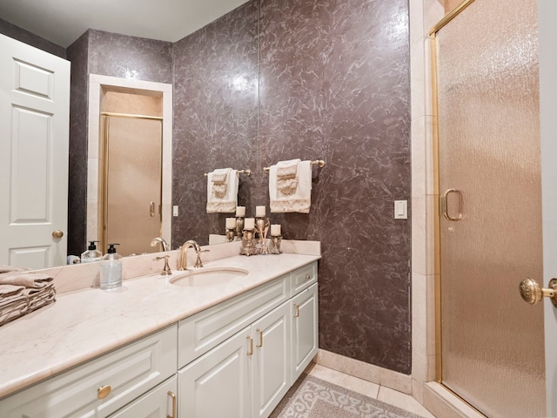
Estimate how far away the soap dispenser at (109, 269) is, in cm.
103.5
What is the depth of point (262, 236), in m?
1.943
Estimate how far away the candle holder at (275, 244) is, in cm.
191.9
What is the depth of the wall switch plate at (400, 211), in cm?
156.6
